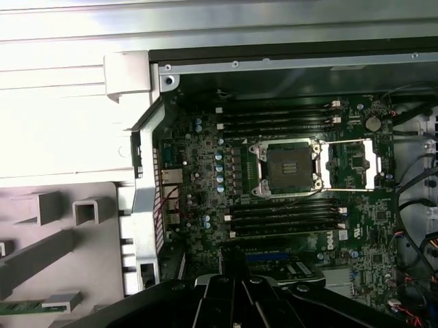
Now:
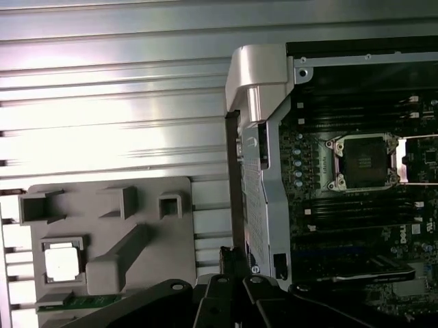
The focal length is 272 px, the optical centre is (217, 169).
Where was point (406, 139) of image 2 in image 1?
[329, 144]
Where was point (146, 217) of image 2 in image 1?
[72, 222]
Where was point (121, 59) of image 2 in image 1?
[45, 64]
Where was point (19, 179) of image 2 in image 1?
out of view
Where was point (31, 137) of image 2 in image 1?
out of view
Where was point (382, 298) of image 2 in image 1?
hidden
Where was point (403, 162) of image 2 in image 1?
[327, 168]
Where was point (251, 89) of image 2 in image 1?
[119, 97]
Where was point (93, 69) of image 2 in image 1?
[17, 74]
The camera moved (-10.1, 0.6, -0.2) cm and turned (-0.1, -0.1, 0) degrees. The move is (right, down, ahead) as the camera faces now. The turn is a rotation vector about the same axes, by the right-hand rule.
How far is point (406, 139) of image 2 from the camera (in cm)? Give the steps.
In image 1: (329, 144)
Lens distortion: small
Without the rotation = (329, 144) rotated by (0.1, 0.1, 0) degrees = (330, 144)
Disparity in x = 330 − 406 = -76 px
Pixels from centre = 330 − 217 = 113 px
Depth = (focal length × move right − pixels from centre × move ahead) / disparity = (272 × (-10.1) − 113 × (-0.2)) / (-76) = (-2747.2 − (-22.6)) / (-76) = -2724.6 / (-76) = 35.9 cm
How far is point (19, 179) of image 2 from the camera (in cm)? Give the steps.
In image 1: out of view, so can't triangulate
Depth ≈ 36.5 cm
